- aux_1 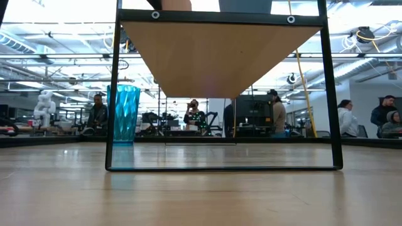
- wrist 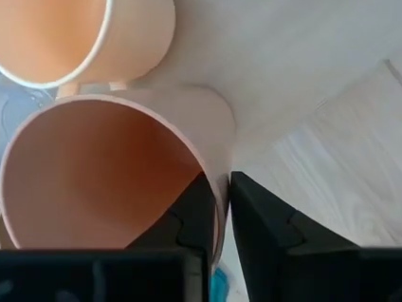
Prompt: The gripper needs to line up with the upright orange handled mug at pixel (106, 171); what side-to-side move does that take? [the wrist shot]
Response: 5.6 cm to the left to line up with the upright orange handled mug at pixel (106, 171).

